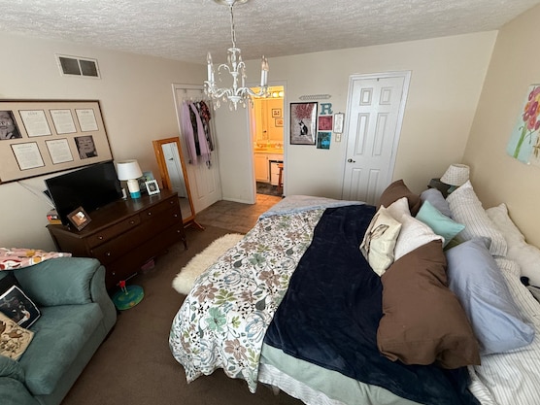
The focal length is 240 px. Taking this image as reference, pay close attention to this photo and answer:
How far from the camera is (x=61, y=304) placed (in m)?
1.69

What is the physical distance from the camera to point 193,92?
378cm

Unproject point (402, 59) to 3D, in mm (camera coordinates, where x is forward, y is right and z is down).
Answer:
(2980, 1585, -1708)

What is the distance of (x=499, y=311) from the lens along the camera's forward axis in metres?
0.98

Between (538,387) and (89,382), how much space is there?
238cm

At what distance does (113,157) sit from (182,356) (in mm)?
2264

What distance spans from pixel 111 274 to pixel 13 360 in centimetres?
97

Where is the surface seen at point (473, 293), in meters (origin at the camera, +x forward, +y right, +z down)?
(1.07, 0.90, 0.41)

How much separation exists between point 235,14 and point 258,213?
2.84 metres

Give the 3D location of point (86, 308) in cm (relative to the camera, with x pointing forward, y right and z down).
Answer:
(165, -131, 76)

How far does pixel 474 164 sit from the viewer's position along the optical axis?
8.49 feet

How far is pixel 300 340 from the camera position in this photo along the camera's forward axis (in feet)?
3.82

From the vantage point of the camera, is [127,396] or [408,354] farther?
[127,396]

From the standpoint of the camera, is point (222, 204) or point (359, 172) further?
point (222, 204)

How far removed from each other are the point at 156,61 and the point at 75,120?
133 cm

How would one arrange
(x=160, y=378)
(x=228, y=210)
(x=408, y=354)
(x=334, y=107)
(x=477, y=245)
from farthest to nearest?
(x=228, y=210), (x=334, y=107), (x=160, y=378), (x=477, y=245), (x=408, y=354)

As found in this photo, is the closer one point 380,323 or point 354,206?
point 380,323

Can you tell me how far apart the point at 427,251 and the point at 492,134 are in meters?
1.80

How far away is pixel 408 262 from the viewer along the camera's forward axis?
1307mm

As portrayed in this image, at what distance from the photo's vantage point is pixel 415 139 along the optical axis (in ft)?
10.5

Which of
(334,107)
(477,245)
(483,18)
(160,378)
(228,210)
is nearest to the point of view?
(477,245)

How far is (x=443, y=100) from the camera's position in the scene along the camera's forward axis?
2.96 metres

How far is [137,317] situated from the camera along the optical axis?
2073mm
